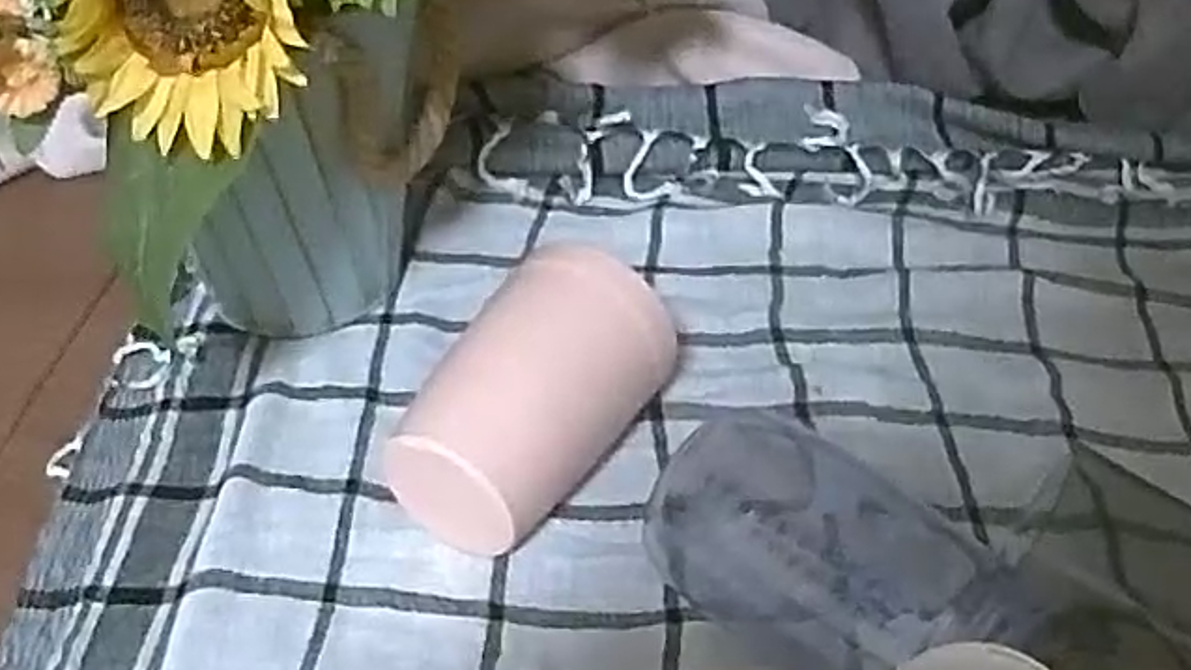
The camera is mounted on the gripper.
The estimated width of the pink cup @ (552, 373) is 66 mm.
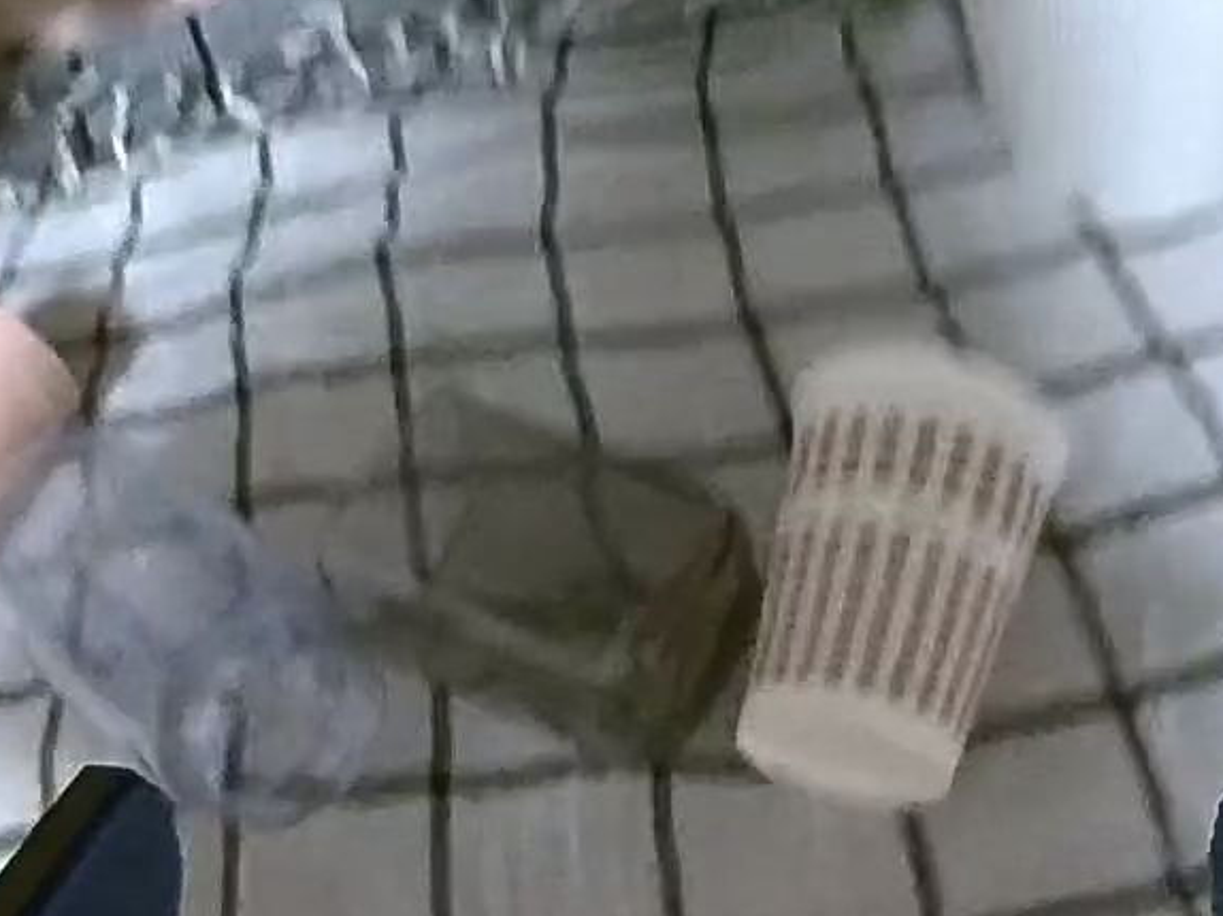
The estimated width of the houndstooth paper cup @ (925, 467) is 58 mm.
